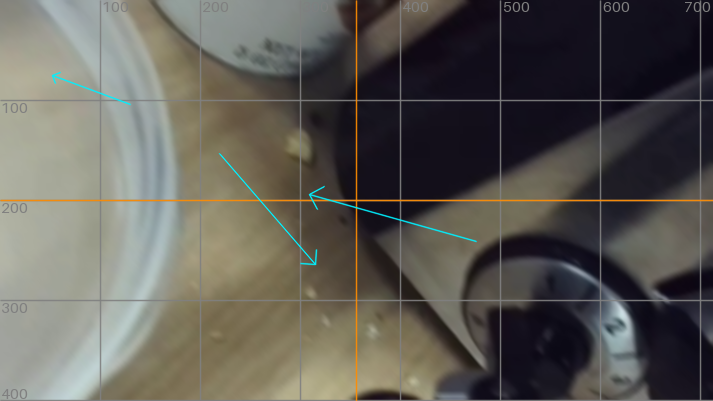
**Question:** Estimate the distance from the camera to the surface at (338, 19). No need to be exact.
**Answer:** 0.19 m

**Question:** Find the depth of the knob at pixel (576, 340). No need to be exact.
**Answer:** 0.16 m

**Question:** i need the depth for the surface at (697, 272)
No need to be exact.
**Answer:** 0.15 m

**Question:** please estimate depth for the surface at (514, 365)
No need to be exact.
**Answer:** 0.13 m

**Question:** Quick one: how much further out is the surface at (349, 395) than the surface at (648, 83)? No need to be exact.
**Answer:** 0.06 m

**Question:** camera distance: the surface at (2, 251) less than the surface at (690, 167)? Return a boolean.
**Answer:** false

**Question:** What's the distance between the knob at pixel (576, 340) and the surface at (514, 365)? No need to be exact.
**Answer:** 0.04 m

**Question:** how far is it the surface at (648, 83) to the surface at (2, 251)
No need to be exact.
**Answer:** 0.13 m

